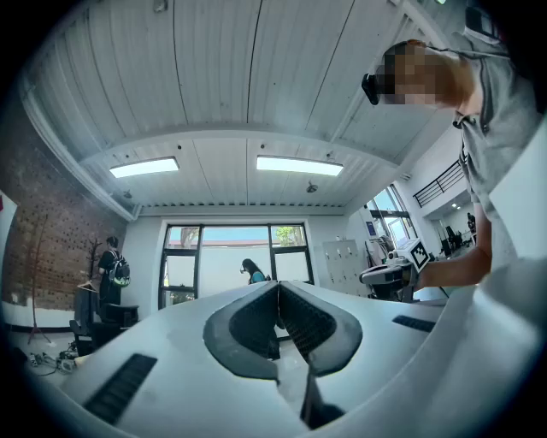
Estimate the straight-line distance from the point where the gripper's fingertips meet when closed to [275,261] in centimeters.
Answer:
298.5

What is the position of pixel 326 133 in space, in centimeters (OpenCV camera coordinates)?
(65.8, -112.7, 147.7)

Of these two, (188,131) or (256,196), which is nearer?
(188,131)

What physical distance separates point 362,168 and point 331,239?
185.1 cm

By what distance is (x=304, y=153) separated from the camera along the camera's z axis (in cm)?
177.5

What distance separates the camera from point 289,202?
3.01 meters

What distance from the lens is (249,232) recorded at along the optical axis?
3.09 metres

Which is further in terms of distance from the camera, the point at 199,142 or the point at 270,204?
the point at 270,204

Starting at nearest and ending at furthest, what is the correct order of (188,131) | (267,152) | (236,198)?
(188,131), (267,152), (236,198)

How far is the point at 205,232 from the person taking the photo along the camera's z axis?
281.9 centimetres

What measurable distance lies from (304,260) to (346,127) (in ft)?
9.35

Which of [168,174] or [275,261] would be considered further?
[275,261]

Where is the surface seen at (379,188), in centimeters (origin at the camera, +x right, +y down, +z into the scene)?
(218.1, -62.0, 229.5)

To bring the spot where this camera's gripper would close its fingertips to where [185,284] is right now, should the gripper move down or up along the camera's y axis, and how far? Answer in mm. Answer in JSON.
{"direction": "down", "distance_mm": 1368}

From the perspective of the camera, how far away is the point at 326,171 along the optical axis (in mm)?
1693

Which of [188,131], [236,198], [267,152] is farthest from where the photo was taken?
[236,198]

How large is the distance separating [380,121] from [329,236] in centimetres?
266.9

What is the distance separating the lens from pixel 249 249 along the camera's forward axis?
291.3 cm

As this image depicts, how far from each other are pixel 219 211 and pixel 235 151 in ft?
4.94

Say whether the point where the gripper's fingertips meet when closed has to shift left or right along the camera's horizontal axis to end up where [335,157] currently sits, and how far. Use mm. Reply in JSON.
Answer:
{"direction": "right", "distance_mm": 946}

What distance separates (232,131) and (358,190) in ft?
9.64

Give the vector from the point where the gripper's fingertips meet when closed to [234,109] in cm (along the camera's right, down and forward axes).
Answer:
(-46.0, -123.0, 100.9)

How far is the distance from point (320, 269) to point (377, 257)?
168.1 centimetres

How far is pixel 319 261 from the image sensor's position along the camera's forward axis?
284.3 centimetres

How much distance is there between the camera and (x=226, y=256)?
2.72 m

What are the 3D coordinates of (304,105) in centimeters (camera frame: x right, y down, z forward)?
(31.3, -124.5, 115.2)

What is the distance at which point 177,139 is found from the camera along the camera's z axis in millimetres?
1132
